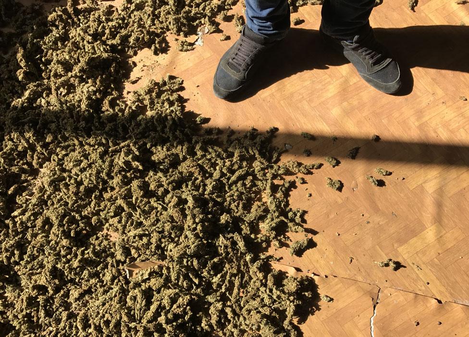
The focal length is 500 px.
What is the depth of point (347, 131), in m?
1.342
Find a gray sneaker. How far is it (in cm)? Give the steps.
Pixel: (370, 60)
Edge pixels: (320, 28), (401, 85)
Span in the image = √((401 − 320)² + (85 − 28)²) = 99 px
Actual span ≈ 26.7 cm
Depth = focal length × actual span / span in the image = 500 × 26.7 / 99 = 134.8 cm
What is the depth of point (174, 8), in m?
1.460
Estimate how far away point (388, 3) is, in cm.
145.0
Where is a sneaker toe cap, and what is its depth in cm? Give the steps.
Pixel: (225, 84)
Edge pixels: (215, 72), (234, 94)
Span in the image = √((234 − 215)² + (94 − 72)²) = 29 px
Actual span ≈ 7.8 cm
Depth = focal length × actual span / span in the image = 500 × 7.8 / 29 = 134.5 cm
